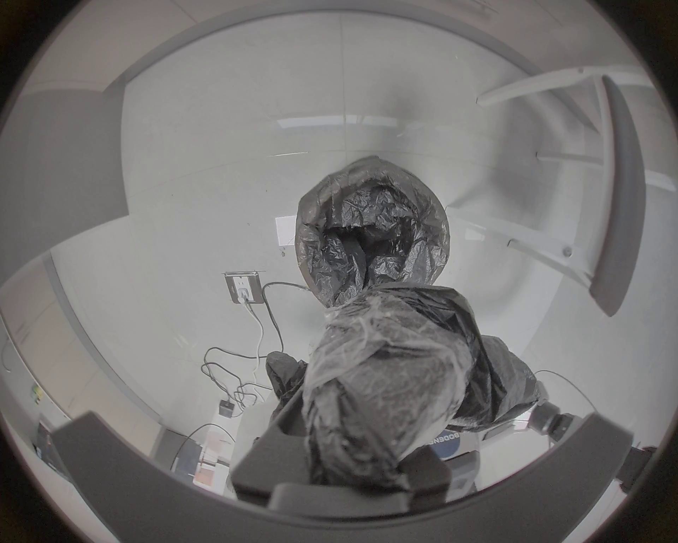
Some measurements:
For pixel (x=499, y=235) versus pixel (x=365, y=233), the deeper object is pixel (x=499, y=235).
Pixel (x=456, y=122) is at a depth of 36.3 cm.
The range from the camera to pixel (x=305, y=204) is 22.8 cm.
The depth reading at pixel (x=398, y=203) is 24.9 cm.
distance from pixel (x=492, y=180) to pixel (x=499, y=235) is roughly 20.0 cm
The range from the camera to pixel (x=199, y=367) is 74.0 cm.
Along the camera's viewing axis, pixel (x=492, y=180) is 43.2 cm out.
